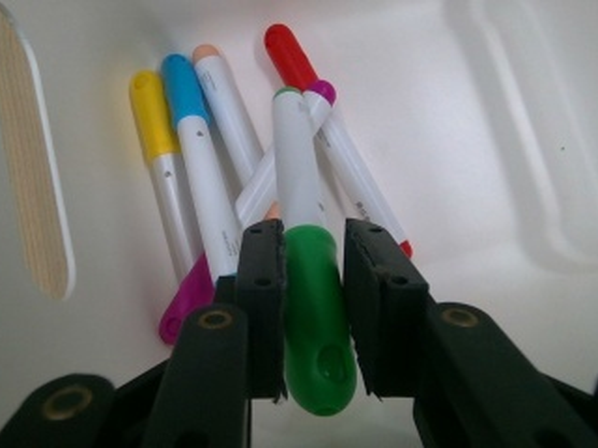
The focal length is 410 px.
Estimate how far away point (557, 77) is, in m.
0.21
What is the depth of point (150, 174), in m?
0.20
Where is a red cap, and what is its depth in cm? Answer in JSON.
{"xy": [288, 56], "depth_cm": 20.5}
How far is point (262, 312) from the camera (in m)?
0.07
